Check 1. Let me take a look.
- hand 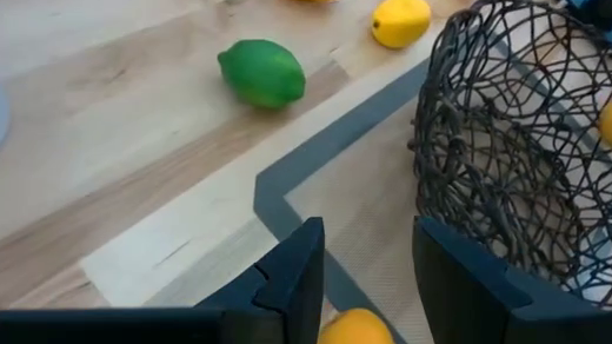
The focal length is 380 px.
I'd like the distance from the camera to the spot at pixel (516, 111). That's 43.8 cm.
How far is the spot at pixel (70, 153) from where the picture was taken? It's about 26.4 cm away.
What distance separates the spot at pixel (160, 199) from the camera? The camera is 27.0 cm from the spot at pixel (160, 199).
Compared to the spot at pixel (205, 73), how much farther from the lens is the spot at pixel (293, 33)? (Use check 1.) Around 5.0 cm, I think.
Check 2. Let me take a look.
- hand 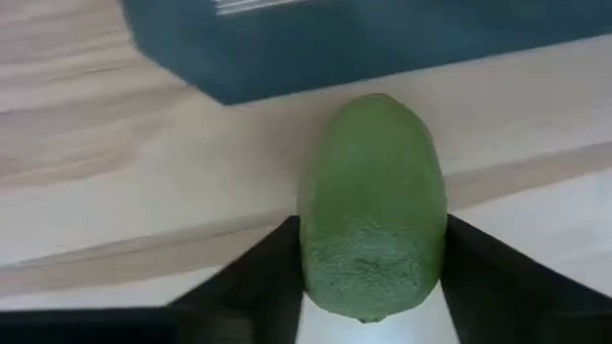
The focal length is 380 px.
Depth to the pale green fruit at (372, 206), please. Looks like 8.8 cm.
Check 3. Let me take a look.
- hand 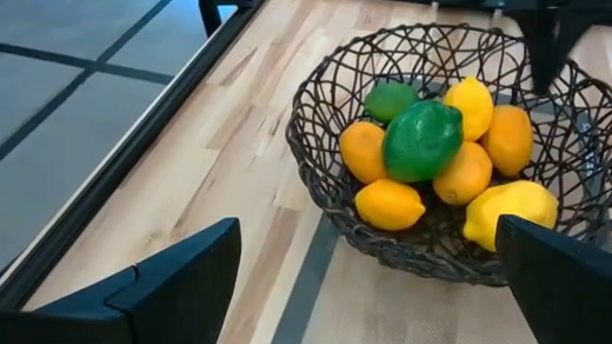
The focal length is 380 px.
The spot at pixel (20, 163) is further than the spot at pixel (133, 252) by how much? The spot at pixel (20, 163) sits 130.9 cm further back.
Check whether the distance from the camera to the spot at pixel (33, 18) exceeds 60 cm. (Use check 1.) No
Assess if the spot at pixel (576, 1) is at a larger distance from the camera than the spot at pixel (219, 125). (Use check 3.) No
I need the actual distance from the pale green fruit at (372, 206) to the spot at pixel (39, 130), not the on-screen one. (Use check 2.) Best guess: 10.6 cm.
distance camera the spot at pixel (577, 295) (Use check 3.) Somewhere near 7.2 cm.
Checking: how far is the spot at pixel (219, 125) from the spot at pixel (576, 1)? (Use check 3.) Around 41.6 cm, point to point.
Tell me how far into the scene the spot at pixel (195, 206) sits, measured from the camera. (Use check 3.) It's about 44.7 cm away.
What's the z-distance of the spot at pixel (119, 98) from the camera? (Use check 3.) Roughly 195.9 cm from the viewpoint.
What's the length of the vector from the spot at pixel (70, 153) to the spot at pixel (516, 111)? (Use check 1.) Roughly 44.8 cm.
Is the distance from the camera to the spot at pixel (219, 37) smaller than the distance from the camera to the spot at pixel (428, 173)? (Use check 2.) No
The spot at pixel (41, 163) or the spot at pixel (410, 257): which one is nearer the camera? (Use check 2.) The spot at pixel (410, 257) is closer to the camera.
